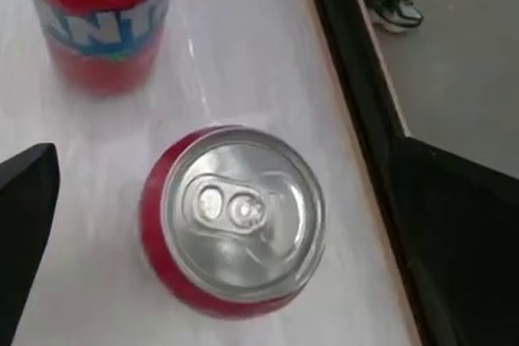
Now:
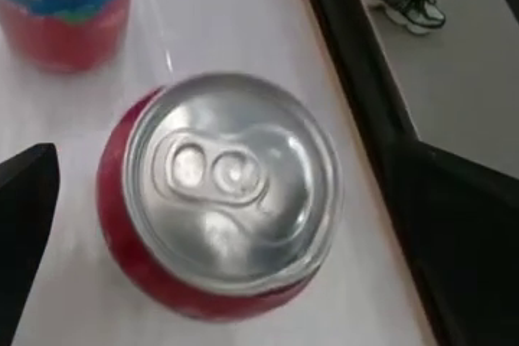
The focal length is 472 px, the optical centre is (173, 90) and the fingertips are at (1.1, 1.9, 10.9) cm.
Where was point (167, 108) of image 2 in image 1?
[197, 155]
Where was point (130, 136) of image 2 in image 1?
[167, 177]
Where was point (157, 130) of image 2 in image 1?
[188, 173]
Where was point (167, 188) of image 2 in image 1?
[193, 219]
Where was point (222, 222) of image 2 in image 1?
[234, 247]
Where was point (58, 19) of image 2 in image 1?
[103, 58]
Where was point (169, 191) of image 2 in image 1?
[194, 222]
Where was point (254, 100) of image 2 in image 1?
[264, 151]
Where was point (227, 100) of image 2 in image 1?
[243, 150]
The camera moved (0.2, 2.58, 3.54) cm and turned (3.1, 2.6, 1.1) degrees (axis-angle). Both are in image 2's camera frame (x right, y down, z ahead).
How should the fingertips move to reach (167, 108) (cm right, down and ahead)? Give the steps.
Match in image 1: (197, 155)
Lens distortion: small
Corrected for the turn = (197, 155) rotated by (-3.1, -2.6, -1.1) degrees = (177, 181)
Shift in y = 181 - 108 = 73 px
Pixels from centre = 181 - 90 = 91 px
Depth = (focal length · move down - pixels from centre · move ahead) / shift = (472 · 2.58 - 91 · 3.54) / 73 = (1217.76 - 322.14) / 73 = 895.62 / 73 = 12.3 cm
Right of the camera = (x - centre x) · depth / focal length = (167 - 173) · 12.3 / 472 = -0.2 cm
Down from the camera = (y - centre y) · depth / focal length = (108 - 90) · 12.3 / 472 = 0.5 cm
From the fingertips = (right, down, depth) - fingertips = (-0.2, 0.5, 12.3) - (1.1, 1.9, 10.9) = (-1.3, -1.4, 1.4) cm
Between the fingers? no
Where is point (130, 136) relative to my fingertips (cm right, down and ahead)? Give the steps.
Match in image 1: (167, 177)
Lens distortion: small
Corrected for the turn = (167, 177) rotated by (-3.1, -2.6, -1.1) degrees = (147, 204)
Shift in y = 204 - 136 = 68 px
Pixels from centre = 204 - 90 = 114 px
Depth = (focal length · move down - pixels from centre · move ahead) / shift = (472 · 2.58 - 114 · 3.54) / 68 = (1217.76 - 403.56) / 68 = 814.2 / 68 = 12.0 cm
Right of the camera = (x - centre x) · depth / focal length = (130 - 173) · 12.0 / 472 = -1.1 cm
Down from the camera = (y - centre y) · depth / focal length = (136 - 90) · 12.0 / 472 = 1.2 cm
From the fingertips = (right, down, depth) - fingertips = (-1.1, 1.2, 12.0) - (1.1, 1.9, 10.9) = (-2.2, -0.7, 1.1) cm
Between the fingers? maybe
